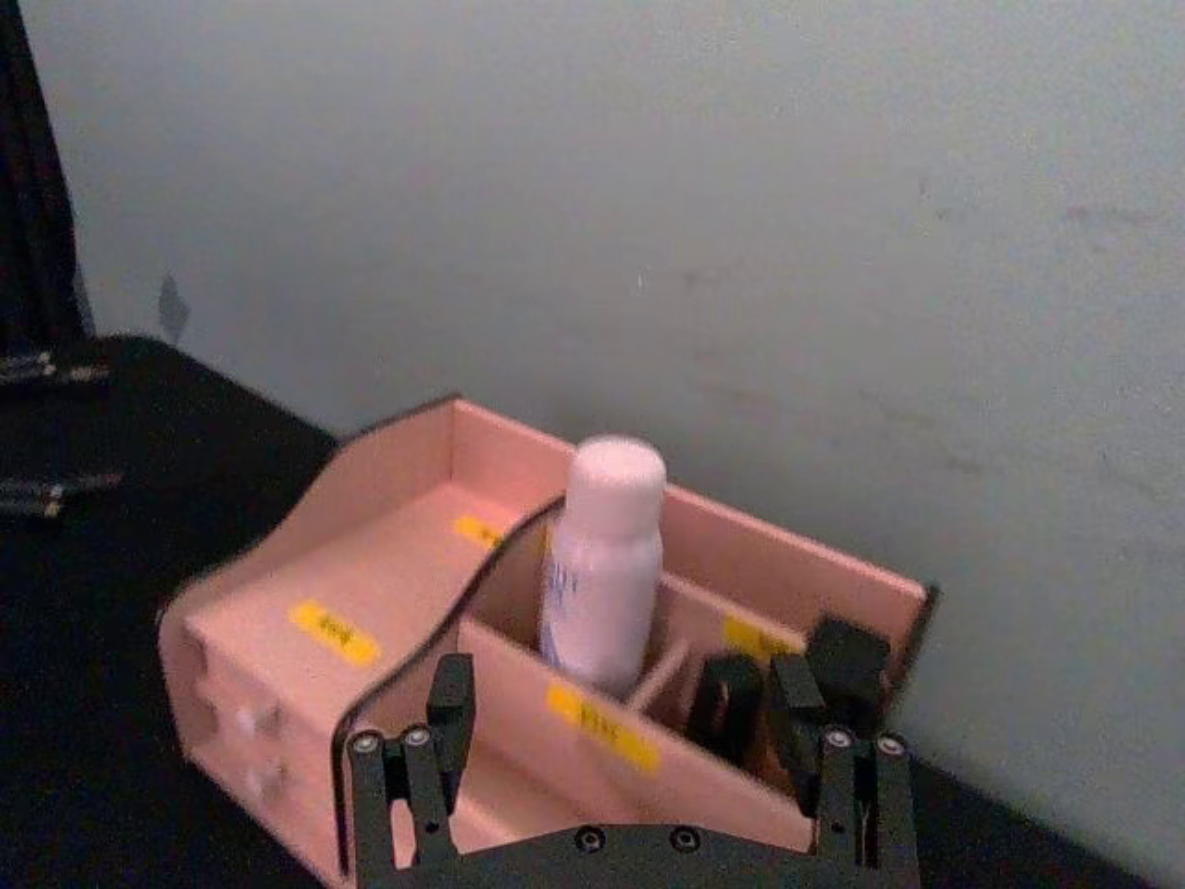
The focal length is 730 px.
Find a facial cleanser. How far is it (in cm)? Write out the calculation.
Location: (600, 563)
Opposite edges: (584, 680), (625, 437)
Apparent size = √((625 - 584)² + (680 - 437)²) = 246 px
True size ≈ 9.8 cm
Depth = focal length × true size / apparent size = 730 × 9.8 / 246 = 29.1 cm
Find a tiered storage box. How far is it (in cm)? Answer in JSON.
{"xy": [258, 630], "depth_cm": 31.8}
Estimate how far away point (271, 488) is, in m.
0.574
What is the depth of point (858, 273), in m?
0.353
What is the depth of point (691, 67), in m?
0.369
